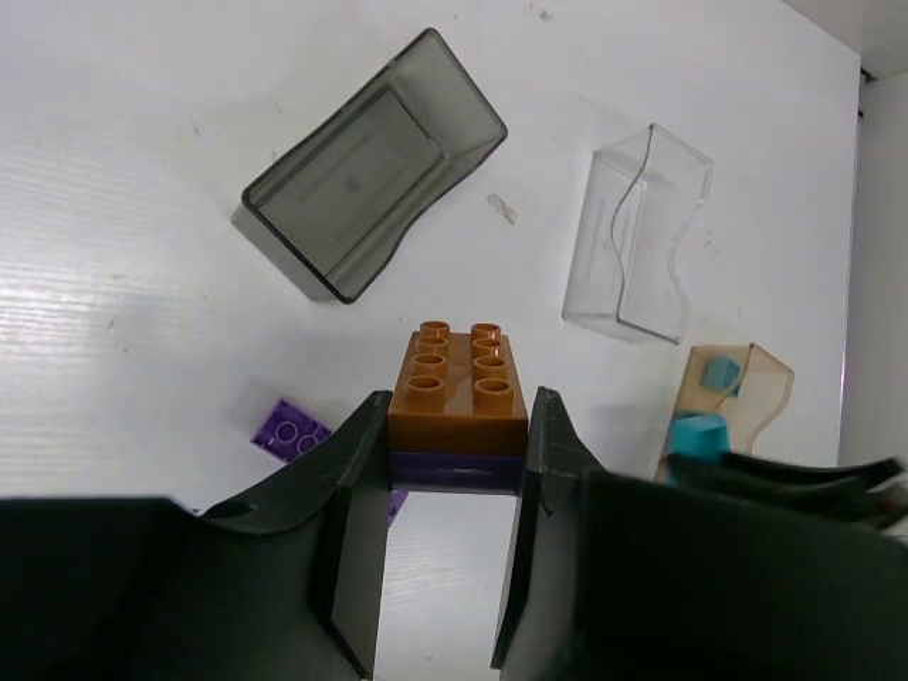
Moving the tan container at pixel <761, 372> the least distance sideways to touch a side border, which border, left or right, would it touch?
right

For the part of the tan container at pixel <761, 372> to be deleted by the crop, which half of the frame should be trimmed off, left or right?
right

